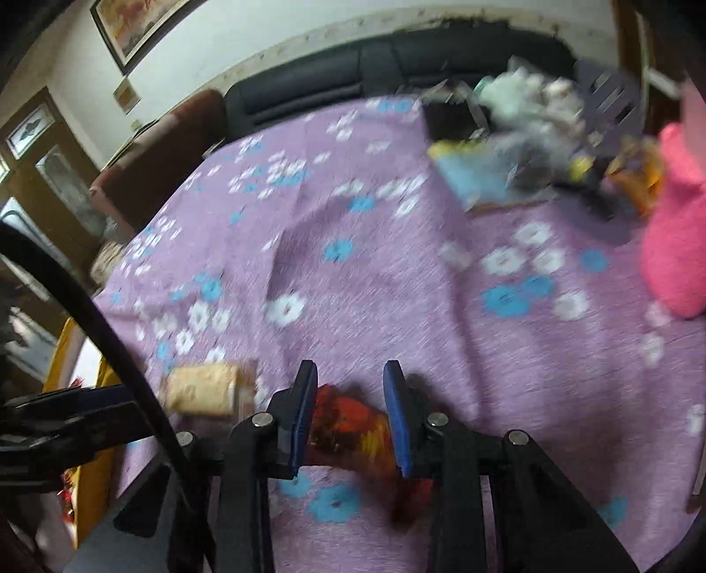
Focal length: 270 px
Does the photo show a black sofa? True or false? true
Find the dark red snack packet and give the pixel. x=353, y=423
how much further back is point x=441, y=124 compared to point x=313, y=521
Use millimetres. 116 millimetres
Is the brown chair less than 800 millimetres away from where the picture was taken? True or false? false
